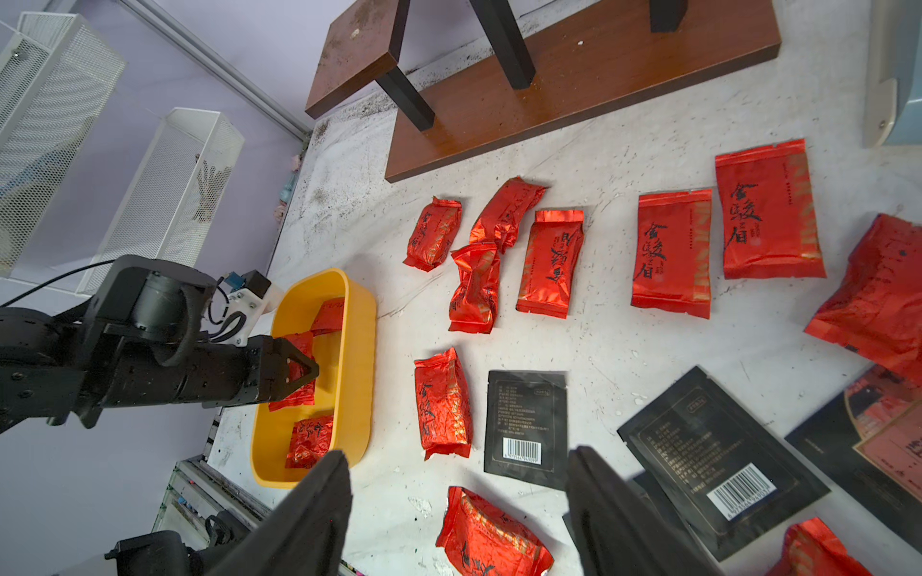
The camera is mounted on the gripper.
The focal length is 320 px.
Which side would I find the red sachet at (x=763, y=176) on relative to my fingers, left or right? -> Right
Is the gap between the fingertips and the shallow yellow plastic storage box at (x=344, y=351) smaller than 20cm? -> No
Which way is the red tea bag at (x=555, y=238) from the fingertips, left or right, and how far? -> Right 10.0cm
From the camera's perspective on the wrist, up or down to point at the red sachet at (x=763, y=176)? -> Up
What's the along-axis gap between the gripper tips and the red sachet at (x=763, y=176)? -> ~20.1cm
